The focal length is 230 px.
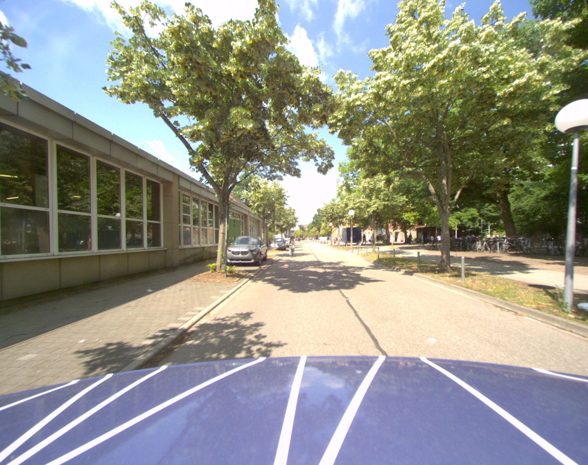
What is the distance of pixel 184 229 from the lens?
44.6 feet

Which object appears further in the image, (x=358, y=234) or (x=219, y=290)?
(x=358, y=234)

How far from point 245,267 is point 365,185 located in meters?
10.1

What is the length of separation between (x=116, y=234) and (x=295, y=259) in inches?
452

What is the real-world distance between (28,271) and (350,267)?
39.1 feet

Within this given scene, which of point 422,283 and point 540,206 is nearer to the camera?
point 422,283

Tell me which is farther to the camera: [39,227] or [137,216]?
[137,216]

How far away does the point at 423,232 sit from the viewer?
44.8m

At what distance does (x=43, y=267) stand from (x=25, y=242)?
69 cm

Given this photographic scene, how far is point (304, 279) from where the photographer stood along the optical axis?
9.43 meters

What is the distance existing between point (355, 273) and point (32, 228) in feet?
34.5

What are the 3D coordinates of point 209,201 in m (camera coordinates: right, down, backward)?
(-5.69, -2.07, -16.13)

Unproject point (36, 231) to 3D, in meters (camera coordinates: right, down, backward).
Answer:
(-6.40, 0.00, -6.11)

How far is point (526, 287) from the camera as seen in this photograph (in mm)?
6629

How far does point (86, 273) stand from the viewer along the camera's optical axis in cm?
718

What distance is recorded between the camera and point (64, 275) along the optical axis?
6.53m

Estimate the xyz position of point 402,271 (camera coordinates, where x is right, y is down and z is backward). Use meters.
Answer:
(5.10, 1.81, -10.55)

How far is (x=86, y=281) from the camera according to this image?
7119 mm

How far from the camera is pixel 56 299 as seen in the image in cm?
634

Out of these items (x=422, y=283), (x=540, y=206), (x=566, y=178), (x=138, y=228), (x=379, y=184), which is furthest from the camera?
(x=540, y=206)

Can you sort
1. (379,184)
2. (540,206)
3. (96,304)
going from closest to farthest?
(96,304), (379,184), (540,206)

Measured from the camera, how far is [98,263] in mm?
7589

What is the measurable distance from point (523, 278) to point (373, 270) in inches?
219
